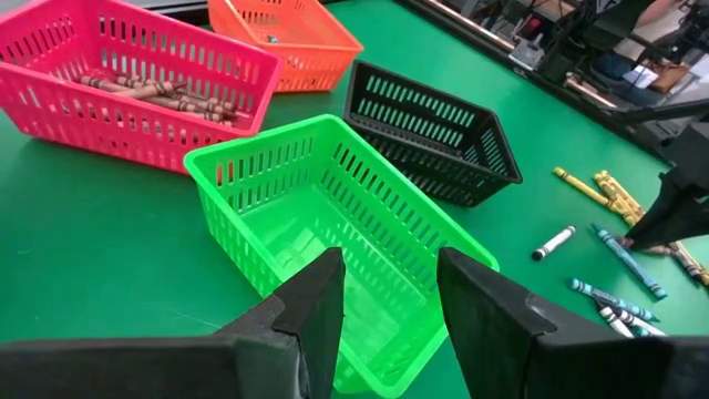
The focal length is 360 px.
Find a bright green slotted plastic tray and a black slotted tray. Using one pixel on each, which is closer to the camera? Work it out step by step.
Bright green slotted plastic tray: at (334, 223), depth ≈ 27.4 cm
Black slotted tray: at (432, 128), depth ≈ 39.1 cm
Compare the depths: 27.4 < 39.1
Closer: bright green slotted plastic tray
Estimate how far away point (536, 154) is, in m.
0.49
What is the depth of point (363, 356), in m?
0.21
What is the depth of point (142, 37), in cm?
26.8
